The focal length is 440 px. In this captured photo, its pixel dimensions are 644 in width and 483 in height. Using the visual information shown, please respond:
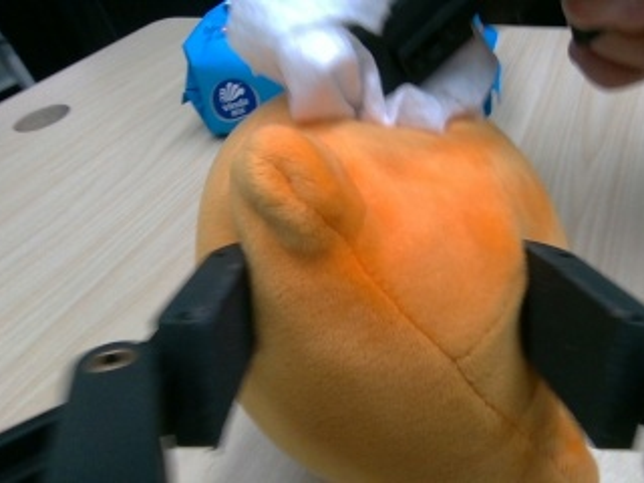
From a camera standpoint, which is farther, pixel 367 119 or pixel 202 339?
pixel 367 119

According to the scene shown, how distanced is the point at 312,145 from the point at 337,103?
0.089 feet

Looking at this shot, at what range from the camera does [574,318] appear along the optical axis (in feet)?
0.238

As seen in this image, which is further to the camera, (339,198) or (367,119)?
(367,119)

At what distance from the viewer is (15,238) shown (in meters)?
0.287

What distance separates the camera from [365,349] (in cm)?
7.6

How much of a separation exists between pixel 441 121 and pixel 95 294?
0.666 feet

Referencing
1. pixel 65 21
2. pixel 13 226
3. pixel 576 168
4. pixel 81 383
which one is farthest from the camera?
pixel 65 21

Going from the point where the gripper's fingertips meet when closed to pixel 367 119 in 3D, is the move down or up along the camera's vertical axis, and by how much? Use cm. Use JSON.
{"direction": "up", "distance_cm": 3.8}

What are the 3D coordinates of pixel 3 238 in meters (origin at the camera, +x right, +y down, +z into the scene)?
(-0.203, -0.002, 0.289)

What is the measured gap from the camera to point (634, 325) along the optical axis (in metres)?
0.061

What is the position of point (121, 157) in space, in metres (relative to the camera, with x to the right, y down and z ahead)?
(-0.150, -0.063, 0.338)

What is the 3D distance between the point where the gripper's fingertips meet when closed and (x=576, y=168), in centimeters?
19.0

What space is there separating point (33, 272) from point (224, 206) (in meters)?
0.221

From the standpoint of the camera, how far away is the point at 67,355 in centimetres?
21.1

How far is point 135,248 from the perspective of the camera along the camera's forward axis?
0.258 m

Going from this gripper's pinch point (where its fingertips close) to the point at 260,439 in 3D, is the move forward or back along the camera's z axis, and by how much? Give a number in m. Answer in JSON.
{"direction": "forward", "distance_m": 0.053}

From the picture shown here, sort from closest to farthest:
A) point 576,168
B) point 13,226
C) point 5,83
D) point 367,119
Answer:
point 367,119 < point 576,168 < point 13,226 < point 5,83

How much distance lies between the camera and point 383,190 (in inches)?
3.17

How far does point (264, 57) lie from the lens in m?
0.100

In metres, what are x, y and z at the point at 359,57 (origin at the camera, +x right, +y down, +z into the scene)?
(0.009, -0.042, 0.100)

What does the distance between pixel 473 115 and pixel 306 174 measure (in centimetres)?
7.3

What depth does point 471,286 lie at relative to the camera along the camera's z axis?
8.0 centimetres

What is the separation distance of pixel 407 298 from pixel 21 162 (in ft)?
1.273

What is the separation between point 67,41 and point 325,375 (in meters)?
1.965

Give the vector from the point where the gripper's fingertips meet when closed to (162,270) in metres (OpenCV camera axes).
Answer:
(-0.102, 0.008, 0.129)
